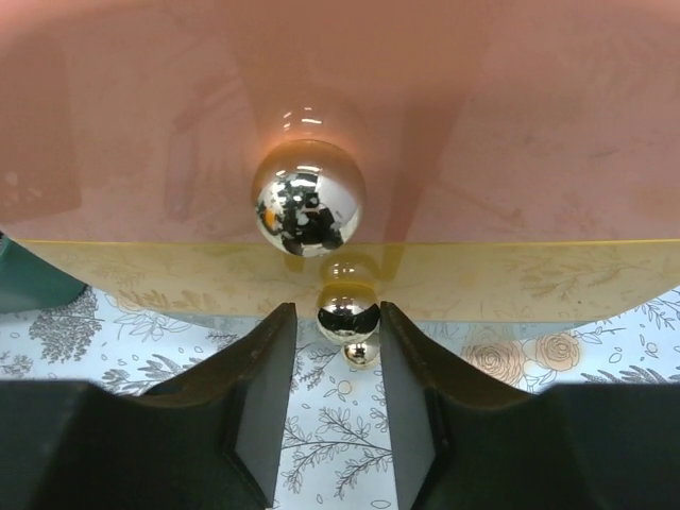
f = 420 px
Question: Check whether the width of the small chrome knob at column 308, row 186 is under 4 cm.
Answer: yes

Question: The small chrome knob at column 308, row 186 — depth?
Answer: roughly 7.6 cm

